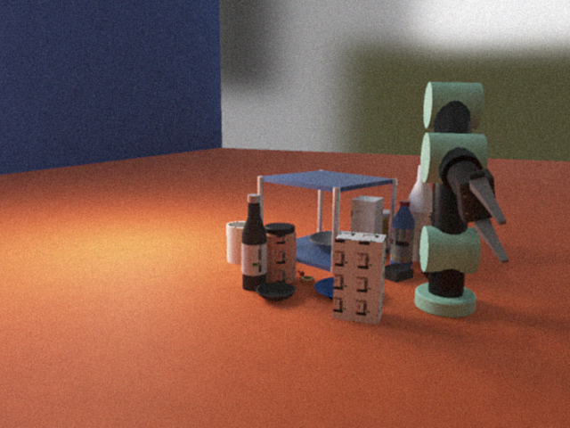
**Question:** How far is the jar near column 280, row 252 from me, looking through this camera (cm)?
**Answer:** 113.5 cm

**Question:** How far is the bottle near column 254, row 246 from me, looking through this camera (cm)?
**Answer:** 109.9 cm

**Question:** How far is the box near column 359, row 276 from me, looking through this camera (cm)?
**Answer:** 93.0 cm

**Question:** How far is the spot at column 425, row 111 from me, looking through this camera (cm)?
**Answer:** 104.6 cm

